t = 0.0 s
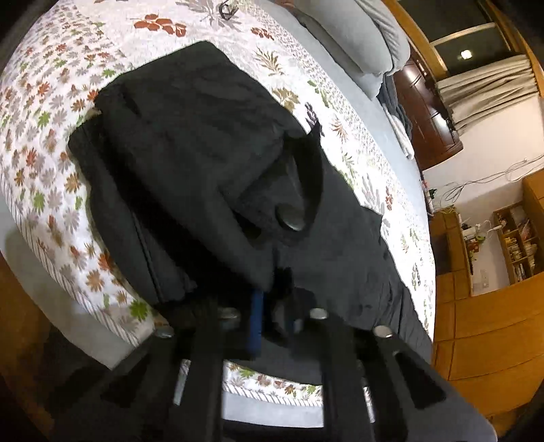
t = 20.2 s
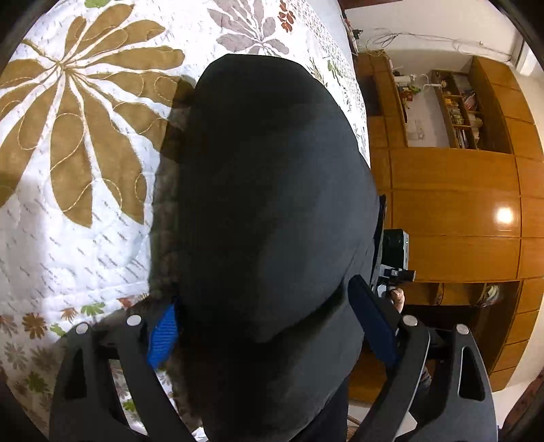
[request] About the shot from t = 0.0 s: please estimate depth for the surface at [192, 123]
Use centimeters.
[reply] ~11.2 centimetres.
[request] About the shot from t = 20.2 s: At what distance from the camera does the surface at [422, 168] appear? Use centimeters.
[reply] ~142.0 centimetres.
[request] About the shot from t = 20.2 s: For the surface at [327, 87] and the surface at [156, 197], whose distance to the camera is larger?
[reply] The surface at [327, 87].
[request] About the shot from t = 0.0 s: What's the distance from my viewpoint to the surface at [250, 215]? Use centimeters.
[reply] ~12.7 centimetres.
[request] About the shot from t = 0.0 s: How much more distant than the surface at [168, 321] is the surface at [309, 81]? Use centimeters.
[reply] ~32.0 centimetres.
